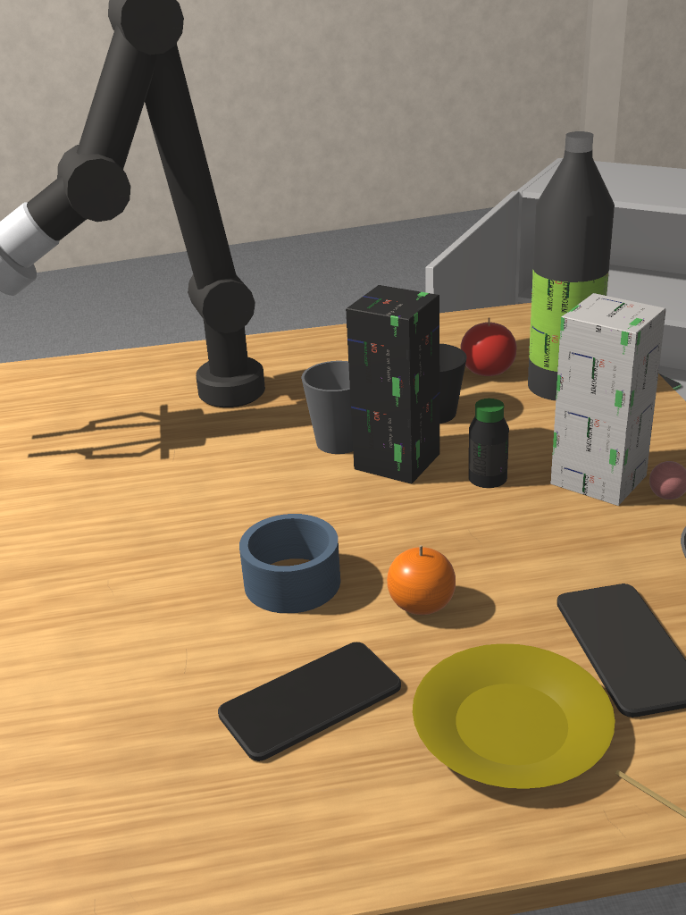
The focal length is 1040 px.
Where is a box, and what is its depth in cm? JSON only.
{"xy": [394, 381], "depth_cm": 107.9}
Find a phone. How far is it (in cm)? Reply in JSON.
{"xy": [307, 700], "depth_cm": 84.6}
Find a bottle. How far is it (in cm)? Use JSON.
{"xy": [567, 254], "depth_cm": 118.3}
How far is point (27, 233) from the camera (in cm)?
109.5
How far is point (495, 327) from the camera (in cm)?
131.8
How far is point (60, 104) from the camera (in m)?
4.067
